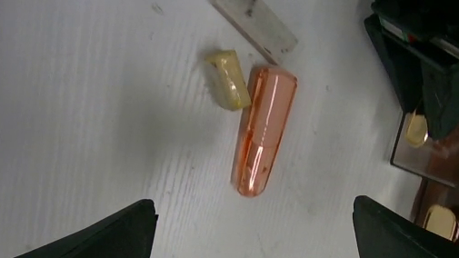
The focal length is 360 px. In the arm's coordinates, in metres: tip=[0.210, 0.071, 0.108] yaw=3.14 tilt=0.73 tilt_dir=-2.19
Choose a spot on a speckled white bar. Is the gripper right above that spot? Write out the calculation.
Speckled white bar: at (253, 16)
Spot straight below the gripper: (192, 155)
Error right in the image ≈ 0.038 m
Error up in the image ≈ 0.081 m
Image right, in the arm's axes = (cos(yaw), sin(yaw)) = (cos(3.14), sin(3.14)) = (-1.000, 0.002)
Image up, in the arm's axes = (-sin(yaw), cos(yaw)) = (-0.002, -1.000)
Move = error right × image right + error up × image up = 0.038 × (-1.000, 0.002) + 0.081 × (-0.002, -1.000) = (-0.038, -0.081) m
Target = tip + move = (0.210, 0.071) + (-0.038, -0.081) = (0.172, -0.010) m
Length of the move = √((-0.038)² + (-0.081)²) = 0.089 m
Lined up (within 0.02 m)? 0.089 ≥ 0.02, so no
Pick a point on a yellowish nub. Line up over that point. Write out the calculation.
Yellowish nub: at (226, 78)
Spot straight below the gripper: (192, 155)
Error right in the image ≈ 0.016 m
Error up in the image ≈ 0.048 m
Image right, in the arm's axes = (cos(yaw), sin(yaw)) = (cos(3.14), sin(3.14)) = (-1.000, 0.002)
Image up, in the arm's axes = (-sin(yaw), cos(yaw)) = (-0.002, -1.000)
Move = error right × image right + error up × image up = 0.016 × (-1.000, 0.002) + 0.048 × (-0.002, -1.000) = (-0.016, -0.048) m
Target = tip + move = (0.210, 0.071) + (-0.016, -0.048) = (0.194, 0.023) m
Length of the move = √((-0.016)² + (-0.048)²) = 0.051 m
Lined up already (within 0.02 m)? 0.051 ≥ 0.02, so no
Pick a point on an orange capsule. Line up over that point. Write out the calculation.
Orange capsule: at (264, 130)
Spot straight below the gripper: (192, 155)
Error right in the image ≈ 0.043 m
Error up in the image ≈ 0.014 m
Image right, in the arm's axes = (cos(yaw), sin(yaw)) = (cos(3.14), sin(3.14)) = (-1.000, 0.002)
Image up, in the arm's axes = (-sin(yaw), cos(yaw)) = (-0.002, -1.000)
Move = error right × image right + error up × image up = 0.043 × (-1.000, 0.002) + 0.014 × (-0.002, -1.000) = (-0.043, -0.014) m
Target = tip + move = (0.210, 0.071) + (-0.043, -0.014) = (0.167, 0.057) m
Length of the move = √((-0.043)² + (-0.014)²) = 0.045 m
Lined up already (within 0.02 m)? 0.045 ≥ 0.02, so no
